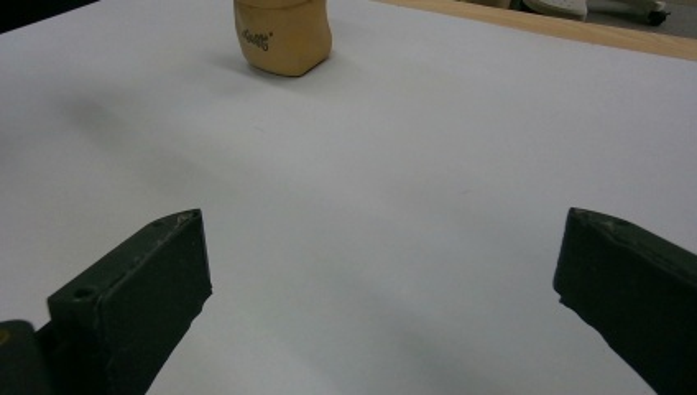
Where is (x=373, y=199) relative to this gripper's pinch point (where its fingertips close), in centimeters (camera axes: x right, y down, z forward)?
(0.6, -0.5, 9.5)

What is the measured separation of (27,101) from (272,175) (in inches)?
10.77

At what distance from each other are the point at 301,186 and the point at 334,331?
0.308ft

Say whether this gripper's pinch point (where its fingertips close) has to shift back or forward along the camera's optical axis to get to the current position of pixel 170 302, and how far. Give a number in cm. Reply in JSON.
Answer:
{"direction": "back", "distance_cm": 3.9}

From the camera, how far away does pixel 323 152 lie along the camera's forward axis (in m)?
0.24

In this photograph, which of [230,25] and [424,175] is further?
[230,25]

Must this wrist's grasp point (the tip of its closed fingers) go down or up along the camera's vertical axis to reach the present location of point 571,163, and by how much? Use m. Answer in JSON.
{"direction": "up", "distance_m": 0.027}

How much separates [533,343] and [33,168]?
1.084ft

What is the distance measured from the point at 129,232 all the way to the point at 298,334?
0.12m

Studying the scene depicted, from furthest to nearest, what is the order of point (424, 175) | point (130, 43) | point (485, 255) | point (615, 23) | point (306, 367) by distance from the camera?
point (615, 23) > point (130, 43) > point (424, 175) > point (485, 255) > point (306, 367)

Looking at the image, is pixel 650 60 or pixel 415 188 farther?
pixel 650 60

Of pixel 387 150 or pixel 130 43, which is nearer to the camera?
pixel 387 150

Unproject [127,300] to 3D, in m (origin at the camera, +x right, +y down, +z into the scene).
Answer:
(-0.038, 0.018, 0.061)

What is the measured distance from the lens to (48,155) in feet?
0.87

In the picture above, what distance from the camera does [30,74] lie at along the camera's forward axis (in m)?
0.36

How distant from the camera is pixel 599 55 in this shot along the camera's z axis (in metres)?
0.30

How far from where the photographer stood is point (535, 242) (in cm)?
17.8

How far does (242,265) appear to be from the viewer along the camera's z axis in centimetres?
18.4

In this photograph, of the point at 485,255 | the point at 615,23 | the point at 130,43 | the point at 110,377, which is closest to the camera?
the point at 110,377

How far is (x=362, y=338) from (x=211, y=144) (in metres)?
0.18

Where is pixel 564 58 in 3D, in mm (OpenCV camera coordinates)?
(182, -116, 297)

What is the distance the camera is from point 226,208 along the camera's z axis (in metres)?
0.21

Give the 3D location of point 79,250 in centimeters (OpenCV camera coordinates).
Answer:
(-15.1, 3.0, 19.9)

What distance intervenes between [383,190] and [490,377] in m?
0.11

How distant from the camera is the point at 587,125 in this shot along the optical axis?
0.773 ft

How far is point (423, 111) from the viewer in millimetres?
262

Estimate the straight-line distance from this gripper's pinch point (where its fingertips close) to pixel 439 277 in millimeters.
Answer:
74
